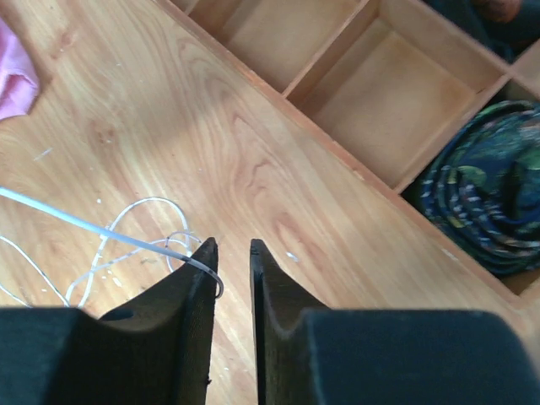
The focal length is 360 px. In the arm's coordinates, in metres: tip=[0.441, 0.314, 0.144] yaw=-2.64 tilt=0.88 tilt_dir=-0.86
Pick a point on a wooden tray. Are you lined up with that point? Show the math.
Wooden tray: pixel (373, 65)
Going straight down, the gripper lands at: (282, 225)
Offset right in the image ≈ 0.063 m
Offset up in the image ≈ 0.109 m
Image right, in the arm's axes = (cos(yaw), sin(yaw)) = (cos(-2.64), sin(-2.64)) = (-0.877, -0.481)
Image up, in the arm's axes = (-sin(yaw), cos(yaw)) = (0.481, -0.877)
Move = offset right · image right + offset up · image up = 0.063 · (-0.877, -0.481) + 0.109 · (0.481, -0.877) = (-0.003, -0.126) m
Goal = tip + move = (0.441, 0.314) + (-0.003, -0.126) = (0.438, 0.188) m
Length of the move = √((-0.003)² + (-0.126)²) = 0.126 m
Lined up (within 0.02 m)? 0.126 ≥ 0.02, so no
